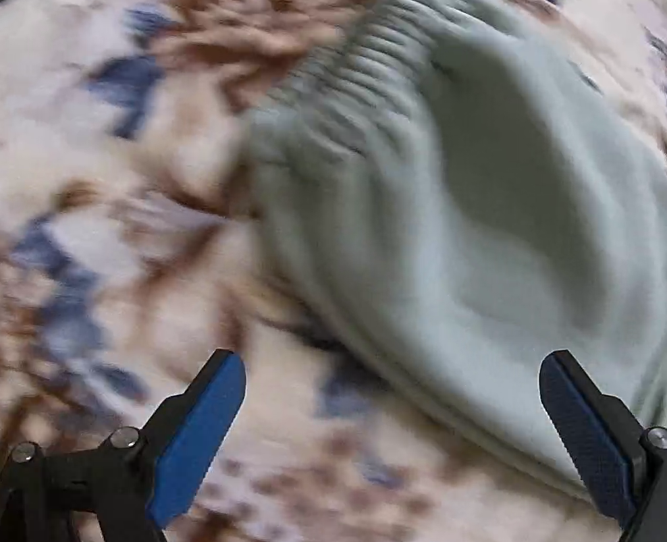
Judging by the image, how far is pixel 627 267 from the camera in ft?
0.639

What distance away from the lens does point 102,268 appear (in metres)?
0.183

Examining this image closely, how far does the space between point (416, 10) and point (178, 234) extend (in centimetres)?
16.3

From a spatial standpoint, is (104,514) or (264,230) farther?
(264,230)

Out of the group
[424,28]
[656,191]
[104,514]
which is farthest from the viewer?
[656,191]

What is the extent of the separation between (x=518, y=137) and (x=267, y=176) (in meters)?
0.129

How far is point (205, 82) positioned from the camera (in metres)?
0.196

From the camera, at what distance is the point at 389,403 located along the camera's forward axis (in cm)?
20.5

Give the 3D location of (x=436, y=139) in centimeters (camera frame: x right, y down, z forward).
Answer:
(5.1, -6.6, 18.9)

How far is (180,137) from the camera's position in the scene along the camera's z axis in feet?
0.633

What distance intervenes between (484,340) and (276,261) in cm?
11.5

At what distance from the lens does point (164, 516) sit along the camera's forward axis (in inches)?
2.49

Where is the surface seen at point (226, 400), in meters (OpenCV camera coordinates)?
(-0.030, 0.035, 0.103)

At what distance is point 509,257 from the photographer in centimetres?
20.0

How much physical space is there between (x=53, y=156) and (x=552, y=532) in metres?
0.413

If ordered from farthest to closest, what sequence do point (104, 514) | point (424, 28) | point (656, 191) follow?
point (656, 191)
point (424, 28)
point (104, 514)

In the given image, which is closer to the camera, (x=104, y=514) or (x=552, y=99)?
(x=104, y=514)

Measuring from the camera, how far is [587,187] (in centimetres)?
17.7

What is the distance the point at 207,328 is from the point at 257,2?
7.46 inches

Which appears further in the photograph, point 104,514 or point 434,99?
point 434,99

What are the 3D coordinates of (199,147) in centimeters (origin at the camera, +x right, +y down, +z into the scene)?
(-7.1, -6.2, 19.4)

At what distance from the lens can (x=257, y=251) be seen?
0.649ft

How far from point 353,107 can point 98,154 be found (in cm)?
13.9
